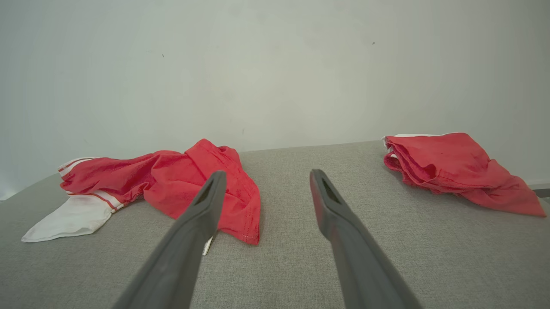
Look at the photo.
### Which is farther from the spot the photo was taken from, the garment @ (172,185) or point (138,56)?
point (138,56)

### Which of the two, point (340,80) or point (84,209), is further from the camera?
point (340,80)

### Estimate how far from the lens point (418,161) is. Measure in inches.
11.0 inches

